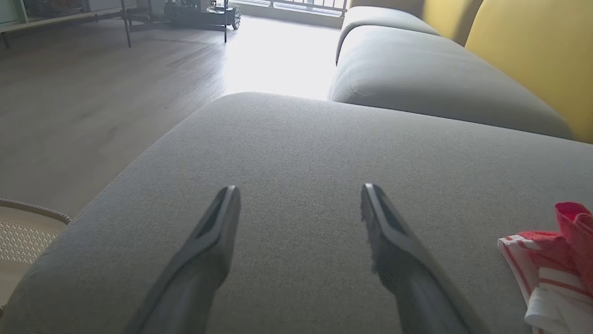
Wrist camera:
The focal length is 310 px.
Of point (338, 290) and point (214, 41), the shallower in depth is point (338, 290).
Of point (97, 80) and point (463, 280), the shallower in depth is point (463, 280).
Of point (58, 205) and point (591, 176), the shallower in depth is point (591, 176).
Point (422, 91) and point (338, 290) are 62.3 cm apart.
